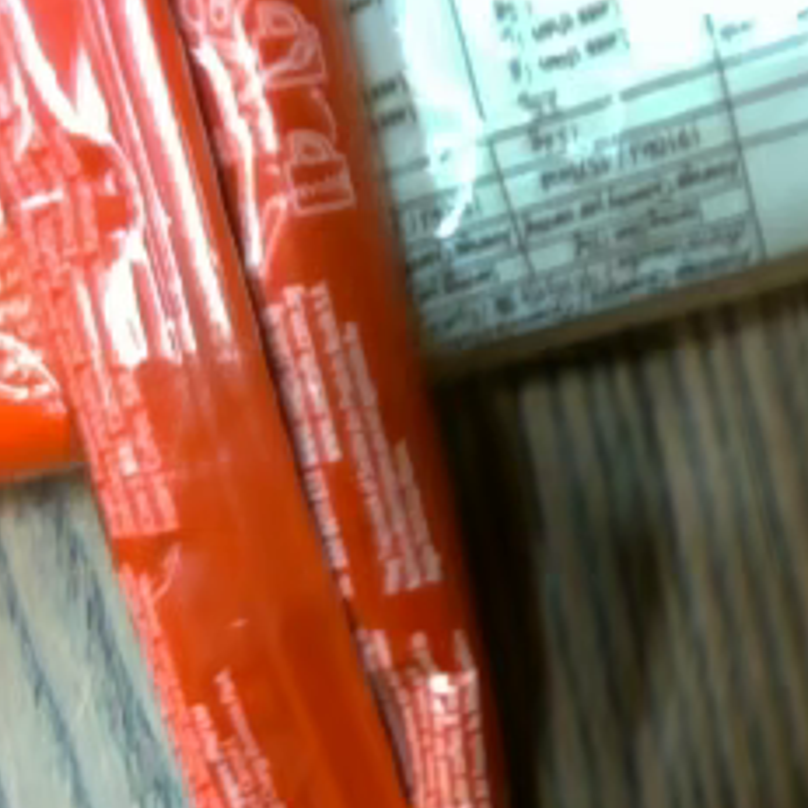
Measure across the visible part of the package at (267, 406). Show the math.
True size ≈ 2.7 cm
Opposite edges: (88, 464), (415, 360)
Size in pixels = √((415 - 88)² + (464 - 360)²) = 343 px
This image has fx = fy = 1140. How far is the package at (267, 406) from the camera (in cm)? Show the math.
Distance = focal length × true size / size in pixels = 1140 × 2.7 / 343 = 9.0 cm
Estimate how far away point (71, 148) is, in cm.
8.0
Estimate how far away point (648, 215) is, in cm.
8.1
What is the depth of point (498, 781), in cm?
9.0
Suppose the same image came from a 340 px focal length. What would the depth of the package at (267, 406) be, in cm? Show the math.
Distance = focal length × true size / size in pixels = 340 × 2.7 / 343 = 2.7 cm
